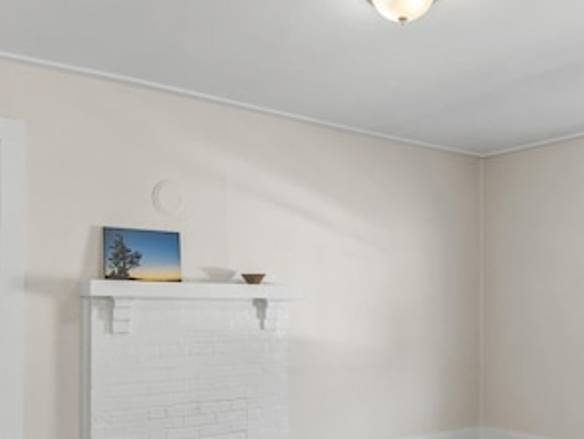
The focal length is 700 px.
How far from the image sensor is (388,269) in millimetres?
5615

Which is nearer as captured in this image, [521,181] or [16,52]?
[16,52]

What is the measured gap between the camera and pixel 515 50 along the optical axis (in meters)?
3.71

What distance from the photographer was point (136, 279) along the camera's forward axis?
4.47 metres

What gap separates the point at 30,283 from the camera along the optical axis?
4227mm

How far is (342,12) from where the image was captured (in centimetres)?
340

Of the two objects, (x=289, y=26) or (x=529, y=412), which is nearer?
(x=289, y=26)

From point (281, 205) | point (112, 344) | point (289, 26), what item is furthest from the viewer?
point (281, 205)

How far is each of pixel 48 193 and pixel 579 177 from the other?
374cm

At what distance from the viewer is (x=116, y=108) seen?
460cm

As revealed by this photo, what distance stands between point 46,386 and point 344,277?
221cm

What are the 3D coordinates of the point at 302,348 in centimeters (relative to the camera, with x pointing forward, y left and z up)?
(511, -9, -95)

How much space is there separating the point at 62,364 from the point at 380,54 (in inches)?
99.5

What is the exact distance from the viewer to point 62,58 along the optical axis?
428 centimetres

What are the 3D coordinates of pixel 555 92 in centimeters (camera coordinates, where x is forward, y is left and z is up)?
(435, -167, 81)

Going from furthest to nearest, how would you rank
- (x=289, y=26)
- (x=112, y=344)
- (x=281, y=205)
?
(x=281, y=205), (x=112, y=344), (x=289, y=26)

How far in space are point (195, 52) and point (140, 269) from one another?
1.34 m

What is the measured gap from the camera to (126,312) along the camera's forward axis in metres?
4.34

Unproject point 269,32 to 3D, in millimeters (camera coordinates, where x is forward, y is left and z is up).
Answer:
(3699, 88, 912)

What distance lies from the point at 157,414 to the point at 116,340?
1.71 ft

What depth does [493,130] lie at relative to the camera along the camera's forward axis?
534cm

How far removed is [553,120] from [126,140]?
2.91 metres

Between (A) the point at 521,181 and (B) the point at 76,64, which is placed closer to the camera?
(B) the point at 76,64
